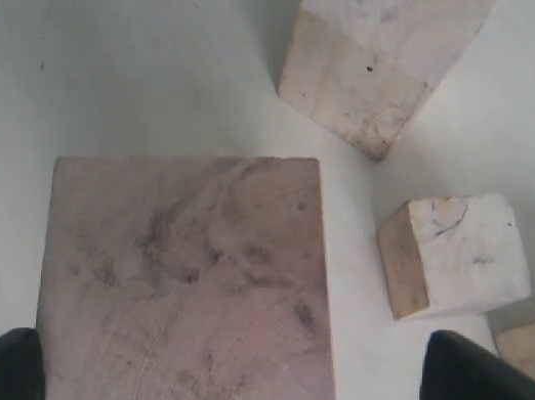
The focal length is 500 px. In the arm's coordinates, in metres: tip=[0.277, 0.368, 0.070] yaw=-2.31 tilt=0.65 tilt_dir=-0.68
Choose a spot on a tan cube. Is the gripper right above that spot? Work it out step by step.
Tan cube: at (531, 348)
Spot straight below the gripper: (236, 367)
Error right in the picture ≈ 0.117 m
Error up in the picture ≈ 0.009 m
Picture right, in the arm's axes = (cos(yaw), sin(yaw)) = (cos(-2.31), sin(-2.31)) = (-0.674, -0.739)
Picture up, in the arm's axes = (-sin(yaw), cos(yaw)) = (0.739, -0.674)
Move = error right × picture right + error up × picture up = 0.117 × (-0.674, -0.739) + 0.009 × (0.739, -0.674) = (-0.072, -0.093) m
Goal = tip + move = (0.277, 0.368) + (-0.072, -0.093) = (0.205, 0.275) m
Length of the move = √((-0.072)² + (-0.093)²) = 0.118 m
Lined up (within 0.02 m)? 0.118 ≥ 0.02, so no
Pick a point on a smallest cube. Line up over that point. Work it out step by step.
Smallest cube: at (453, 255)
Spot straight below the gripper: (236, 367)
Error right in the picture ≈ 0.078 m
Error up in the picture ≈ 0.040 m
Picture right, in the arm's axes = (cos(yaw), sin(yaw)) = (cos(-2.31), sin(-2.31)) = (-0.674, -0.739)
Picture up, in the arm's axes = (-sin(yaw), cos(yaw)) = (0.739, -0.674)
Move = error right × picture right + error up × picture up = 0.078 × (-0.674, -0.739) + 0.040 × (0.739, -0.674) = (-0.023, -0.085) m
Goal = tip + move = (0.277, 0.368) + (-0.023, -0.085) = (0.254, 0.283) m
Length of the move = √((-0.023)² + (-0.085)²) = 0.088 m
Already lined up (within 0.02 m)? 0.088 ≥ 0.02, so no
